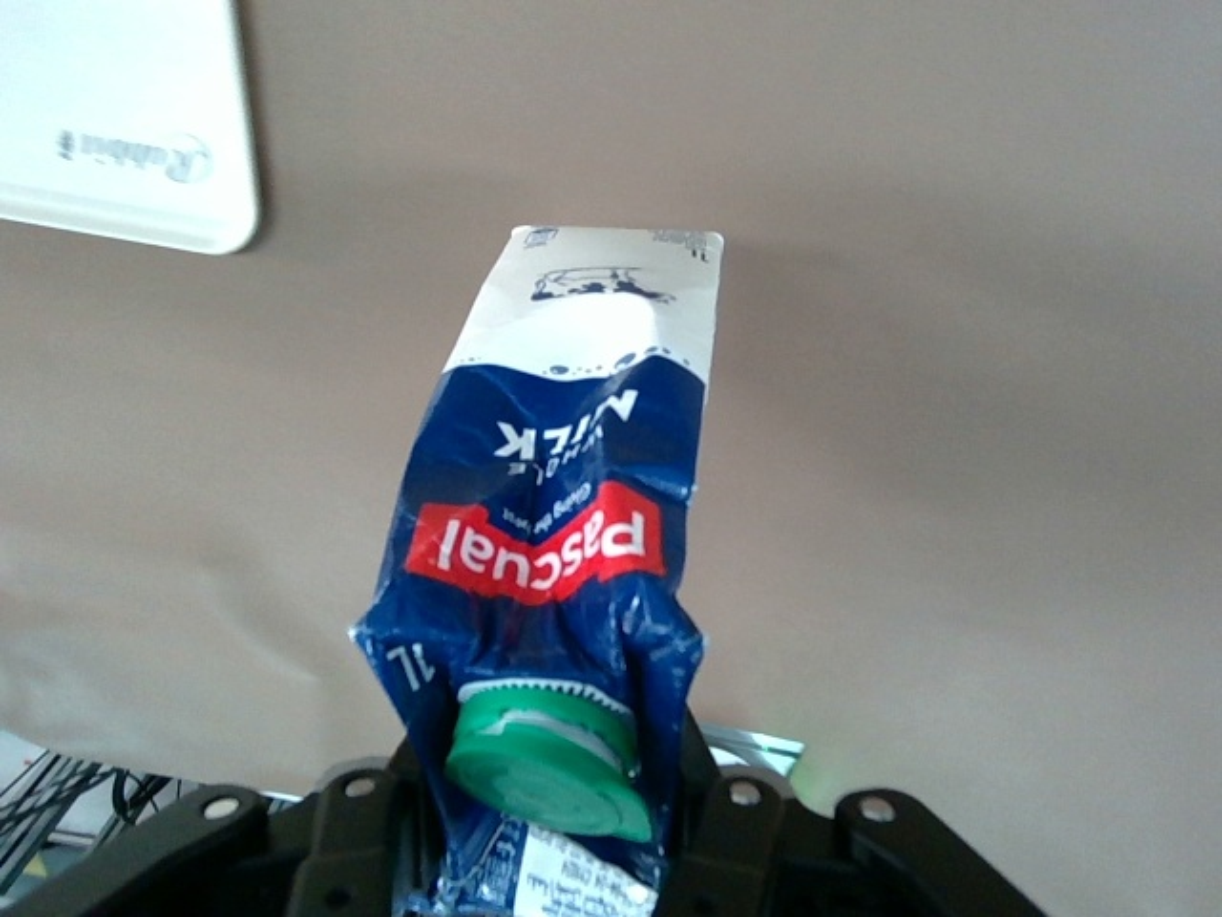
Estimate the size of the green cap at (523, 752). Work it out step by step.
True size ≈ 2.9 cm
Edges: (455, 735), (627, 778)
Size in the image = √((627 - 455)² + (778 - 735)²) = 177 px
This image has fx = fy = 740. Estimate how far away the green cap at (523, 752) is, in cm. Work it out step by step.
Depth = focal length · true size / size in the image = 740 · 2.9 / 177 = 12.1 cm
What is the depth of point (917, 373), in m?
0.44
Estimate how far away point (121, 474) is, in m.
0.55
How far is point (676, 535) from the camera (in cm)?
13.3
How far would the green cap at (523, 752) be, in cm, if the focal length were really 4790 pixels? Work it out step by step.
Depth = focal length · true size / size in the image = 4790 · 2.9 / 177 = 78.5 cm
